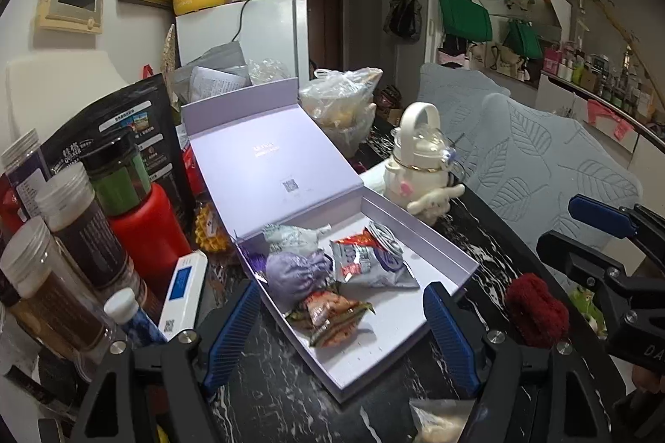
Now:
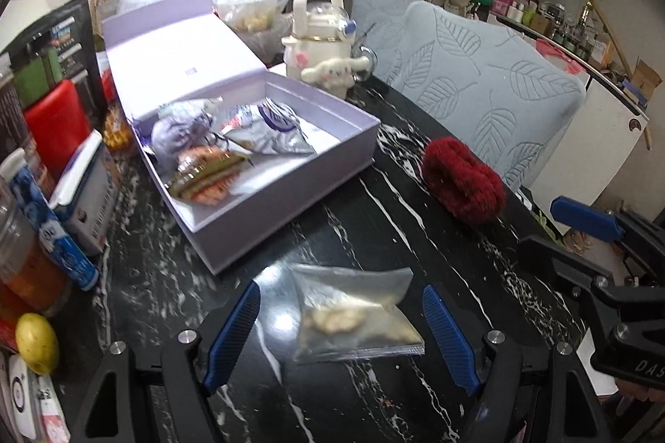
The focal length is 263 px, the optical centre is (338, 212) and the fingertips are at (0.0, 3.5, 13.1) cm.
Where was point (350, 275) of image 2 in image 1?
[452, 405]
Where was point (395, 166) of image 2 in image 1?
[483, 295]
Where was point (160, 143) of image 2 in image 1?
[279, 281]
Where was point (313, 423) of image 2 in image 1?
out of view
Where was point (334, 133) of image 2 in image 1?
[433, 263]
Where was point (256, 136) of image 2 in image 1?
[371, 277]
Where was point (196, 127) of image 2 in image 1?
[319, 274]
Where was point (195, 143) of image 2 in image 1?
[316, 285]
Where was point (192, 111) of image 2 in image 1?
[305, 243]
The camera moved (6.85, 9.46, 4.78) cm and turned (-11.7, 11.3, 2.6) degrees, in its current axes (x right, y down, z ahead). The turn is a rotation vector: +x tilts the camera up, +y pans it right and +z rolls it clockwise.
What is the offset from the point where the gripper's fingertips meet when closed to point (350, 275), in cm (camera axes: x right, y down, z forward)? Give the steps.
Match in image 1: (452, 405)
Lens distortion: too large to triangulate
Estimated depth ≈ 21.7 cm
Right of the camera = (x - centre x) × depth / focal length = (350 - 338) × 21.7 / 263 = 1.0 cm
Down from the camera = (y - centre y) × depth / focal length = (275 - 212) × 21.7 / 263 = 5.2 cm
From the fingertips = (right, down, depth) - fingertips = (1.0, 5.2, 21.7) - (0.0, 3.5, 13.1) = (1.0, 1.7, 8.6) cm
Is that point where the fingertips would close? no
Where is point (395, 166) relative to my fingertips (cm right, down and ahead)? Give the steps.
Match in image 1: (483, 295)
Lens distortion: too large to triangulate
Estimated depth ≈ 31.7 cm
Right of the camera ≈ 7.1 cm
Down from the camera ≈ -5.7 cm
From the fingertips = (right, down, depth) - fingertips = (7.1, -5.7, 31.7) - (0.0, 3.5, 13.1) = (7.1, -9.2, 18.6) cm
Is that point where the fingertips would close? no
